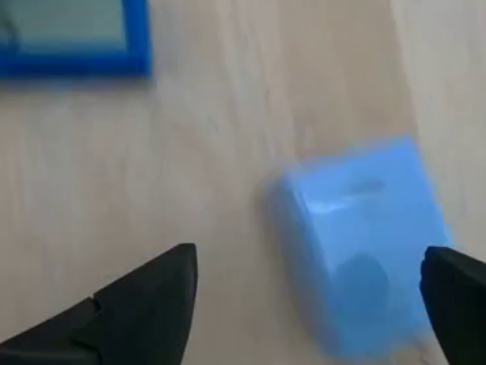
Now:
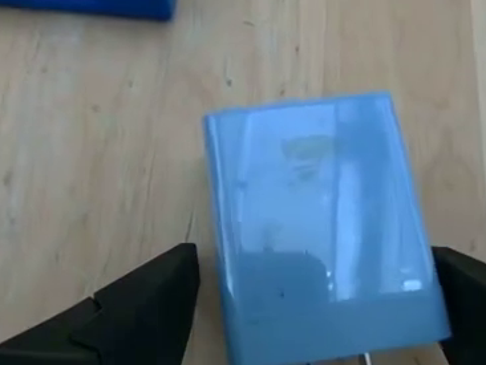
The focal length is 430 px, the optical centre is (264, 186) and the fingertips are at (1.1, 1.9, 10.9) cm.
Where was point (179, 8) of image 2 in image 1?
[157, 69]
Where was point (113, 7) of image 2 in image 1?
[97, 77]
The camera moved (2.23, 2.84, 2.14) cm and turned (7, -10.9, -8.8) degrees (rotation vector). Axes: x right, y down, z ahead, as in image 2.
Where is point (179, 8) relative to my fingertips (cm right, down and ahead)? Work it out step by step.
Same point in image 1: (157, 69)
Lens distortion: small
Without the rotation = (157, 69) rotated by (-7, 10.9, 8.8) degrees = (256, 118)
Shift in y = 118 - 8 = 110 px
Pixels from centre = 118 - 186 = -68 px
Depth = (focal length * move down - pixels from centre * move ahead) / shift = (430 * 2.84 - (-68) * 2.14) / 110 = (1221.2 - (-145.52)) / 110 = 1366.72 / 110 = 12.4 cm
Right of the camera = (x - centre x) * depth / focal length = (179 - 264) * 12.4 / 430 = -2.5 cm
Down from the camera = (y - centre y) * depth / focal length = (8 - 186) * 12.4 / 430 = -5.1 cm
From the fingertips = (right, down, depth) - fingertips = (-2.5, -5.1, 12.4) - (1.1, 1.9, 10.9) = (-3.6, -7.0, 1.5) cm
Would closing now pinch that exact spot? no
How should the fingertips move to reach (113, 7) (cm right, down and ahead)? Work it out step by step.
Same point in image 1: (97, 77)
Lens distortion: small
Without the rotation = (97, 77) rotated by (-7, 10.9, 8.8) degrees = (201, 119)
Shift in y = 119 - 7 = 112 px
Pixels from centre = 119 - 186 = -67 px
Depth = (focal length * move down - pixels from centre * move ahead) / shift = (430 * 2.84 - (-67) * 2.14) / 112 = (1221.2 - (-143.38)) / 112 = 1364.58 / 112 = 12.2 cm
Right of the camera = (x - centre x) * depth / focal length = (113 - 264) * 12.2 / 430 = -4.3 cm
Down from the camera = (y - centre y) * depth / focal length = (7 - 186) * 12.2 / 430 = -5.1 cm
From the fingertips = (right, down, depth) - fingertips = (-4.3, -5.1, 12.2) - (1.1, 1.9, 10.9) = (-5.4, -7.0, 1.3) cm
Would closing now pinch that exact spot? no
